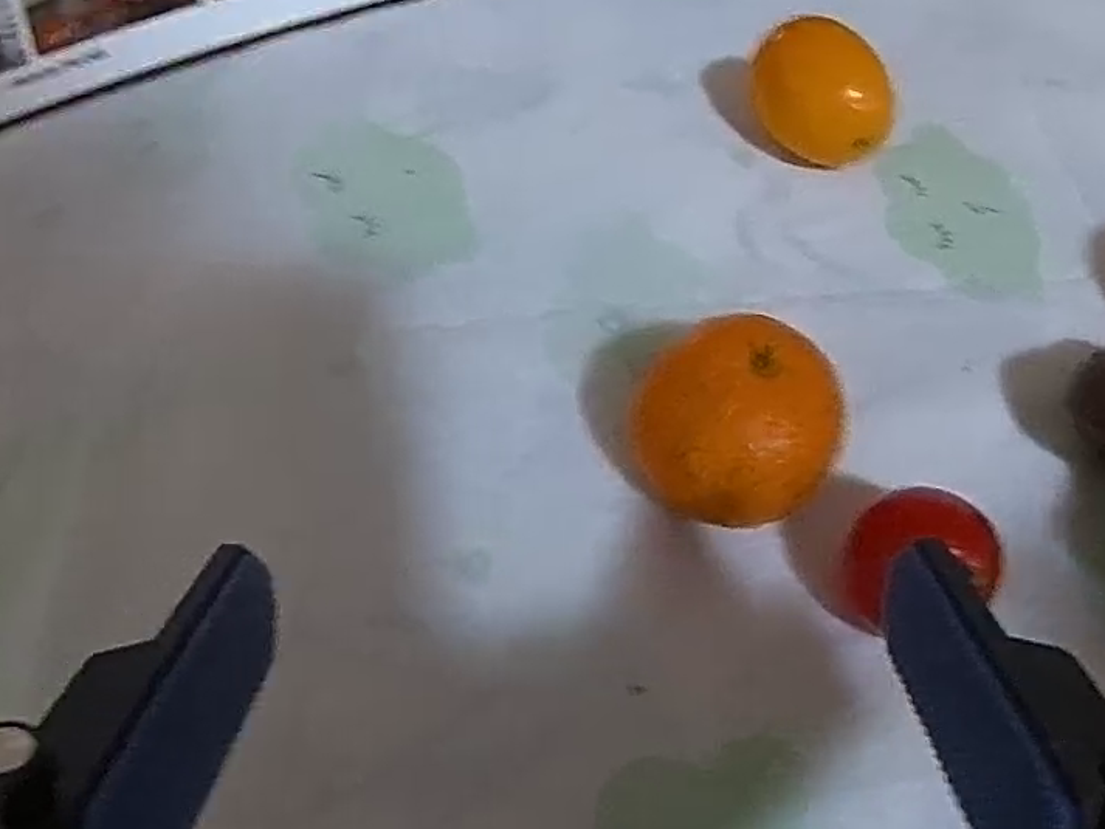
Camera's view: is rightward or leftward the way to push the oranges at (735, 420) so it ends up touching the small red tomato at (922, 516)?

rightward

If the small red tomato at (922, 516) is struck on the side facing away from the oranges at (735, 420), which way does it get knocked from the camera's view, left or right?

left

